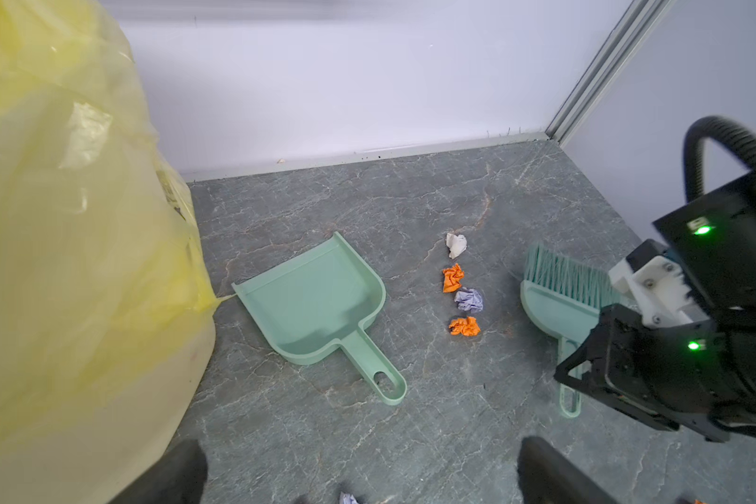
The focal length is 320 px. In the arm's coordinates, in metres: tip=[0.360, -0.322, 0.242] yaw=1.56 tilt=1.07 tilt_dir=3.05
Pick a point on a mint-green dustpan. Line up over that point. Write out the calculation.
Mint-green dustpan: at (317, 303)
Going straight down, the gripper lands at: (312, 495)
Gap right in the image ~ -0.006 m
Gap up in the image ~ 0.176 m
Image right, in the arm's axes = (cos(yaw), sin(yaw)) = (cos(1.56), sin(1.56)) = (0.011, 1.000)
Image up, in the arm's axes = (-sin(yaw), cos(yaw)) = (-1.000, 0.011)
Move = gap right * image right + gap up * image up = -0.006 * (0.011, 1.000) + 0.176 * (-1.000, 0.011) = (-0.176, -0.004) m
Goal = tip + move = (0.360, -0.322) + (-0.176, -0.004) = (0.184, -0.326) m
Length of the move = sqrt((-0.176)**2 + (-0.004)**2) = 0.176 m
Lined up to begin with (within 0.02 m)? 0.176 >= 0.02, so no
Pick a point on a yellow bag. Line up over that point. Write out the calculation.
Yellow bag: at (19, 244)
Going straight down, the gripper lands at: (312, 495)
Gap right in the image ~ -0.105 m
Gap up in the image ~ 0.052 m
Image right, in the arm's axes = (cos(yaw), sin(yaw)) = (cos(1.56), sin(1.56)) = (0.011, 1.000)
Image up, in the arm's axes = (-sin(yaw), cos(yaw)) = (-1.000, 0.011)
Move = gap right * image right + gap up * image up = -0.105 * (0.011, 1.000) + 0.052 * (-1.000, 0.011) = (-0.053, -0.104) m
Goal = tip + move = (0.360, -0.322) + (-0.053, -0.104) = (0.307, -0.426) m
Length of the move = sqrt((-0.053)**2 + (-0.104)**2) = 0.117 m
Lined up to begin with (within 0.02 m)? 0.117 >= 0.02, so no
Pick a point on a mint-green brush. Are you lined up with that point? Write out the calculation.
Mint-green brush: at (561, 303)
Going straight down, the gripper lands at: (312, 495)
Gap right in the image ~ 0.303 m
Gap up in the image ~ 0.192 m
Image right, in the arm's axes = (cos(yaw), sin(yaw)) = (cos(1.56), sin(1.56)) = (0.011, 1.000)
Image up, in the arm's axes = (-sin(yaw), cos(yaw)) = (-1.000, 0.011)
Move = gap right * image right + gap up * image up = 0.303 * (0.011, 1.000) + 0.192 * (-1.000, 0.011) = (-0.189, 0.305) m
Goal = tip + move = (0.360, -0.322) + (-0.189, 0.305) = (0.171, -0.017) m
Length of the move = sqrt((-0.189)**2 + 0.305**2) = 0.359 m
Lined up (within 0.02 m)? 0.359 >= 0.02, so no
